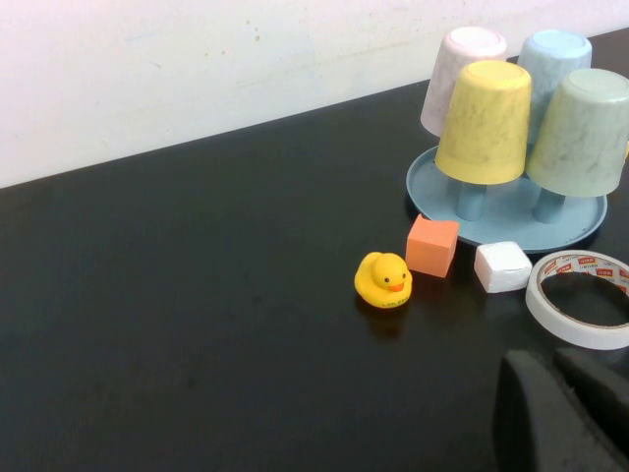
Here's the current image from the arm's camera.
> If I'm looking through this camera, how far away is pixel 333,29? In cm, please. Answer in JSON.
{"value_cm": 72.9}
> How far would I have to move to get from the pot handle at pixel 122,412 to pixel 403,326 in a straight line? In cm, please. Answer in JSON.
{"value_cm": null}
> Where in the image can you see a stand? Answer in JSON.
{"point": [506, 210]}
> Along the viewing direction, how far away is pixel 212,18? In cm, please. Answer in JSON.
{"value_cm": 65.0}
